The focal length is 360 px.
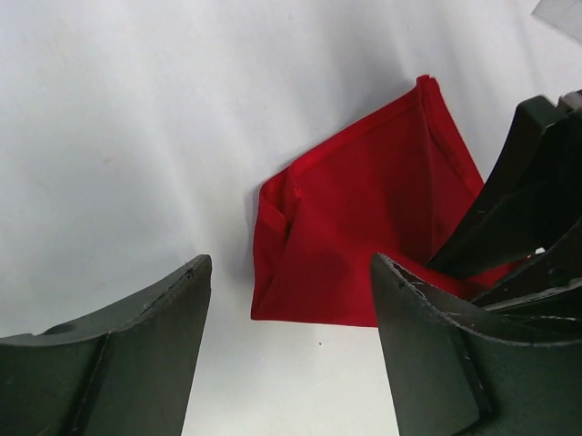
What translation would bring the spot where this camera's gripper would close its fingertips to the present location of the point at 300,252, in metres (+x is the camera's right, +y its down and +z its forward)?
(0.007, -0.001, 0.034)

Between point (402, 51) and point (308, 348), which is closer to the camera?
point (308, 348)

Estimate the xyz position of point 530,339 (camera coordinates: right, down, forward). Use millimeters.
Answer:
(42, 21, 61)

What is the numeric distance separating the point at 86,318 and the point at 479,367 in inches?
3.32

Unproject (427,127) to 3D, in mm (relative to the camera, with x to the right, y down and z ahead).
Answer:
(92, -62, 235)

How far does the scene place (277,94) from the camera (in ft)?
0.637

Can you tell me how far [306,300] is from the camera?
0.185m

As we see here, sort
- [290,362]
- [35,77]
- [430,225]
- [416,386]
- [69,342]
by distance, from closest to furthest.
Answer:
[69,342], [416,386], [35,77], [290,362], [430,225]

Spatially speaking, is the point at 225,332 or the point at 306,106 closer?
the point at 225,332

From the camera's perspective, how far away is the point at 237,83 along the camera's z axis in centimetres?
18.4

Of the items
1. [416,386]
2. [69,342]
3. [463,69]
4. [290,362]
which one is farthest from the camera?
[463,69]

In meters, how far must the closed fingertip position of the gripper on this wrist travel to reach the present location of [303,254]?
0.036

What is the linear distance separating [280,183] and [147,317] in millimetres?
115

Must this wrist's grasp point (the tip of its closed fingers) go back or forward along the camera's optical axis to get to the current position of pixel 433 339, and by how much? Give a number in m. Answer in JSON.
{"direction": "back", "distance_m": 0.066}

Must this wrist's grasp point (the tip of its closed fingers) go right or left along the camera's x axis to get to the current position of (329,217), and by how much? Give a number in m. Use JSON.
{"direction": "right", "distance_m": 0.023}

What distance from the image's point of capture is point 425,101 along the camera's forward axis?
0.233 meters

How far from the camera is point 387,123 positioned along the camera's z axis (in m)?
0.222

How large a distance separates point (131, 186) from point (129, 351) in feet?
0.331

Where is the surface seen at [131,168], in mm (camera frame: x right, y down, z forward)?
(-72, -23, 158)

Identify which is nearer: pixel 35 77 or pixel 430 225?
pixel 35 77

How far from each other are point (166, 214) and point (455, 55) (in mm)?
239

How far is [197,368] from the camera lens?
164mm

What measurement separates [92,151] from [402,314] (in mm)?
141

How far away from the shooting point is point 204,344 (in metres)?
0.166

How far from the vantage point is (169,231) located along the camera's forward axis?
16.4 cm

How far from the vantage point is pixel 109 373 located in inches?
2.63

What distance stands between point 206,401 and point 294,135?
0.467 ft
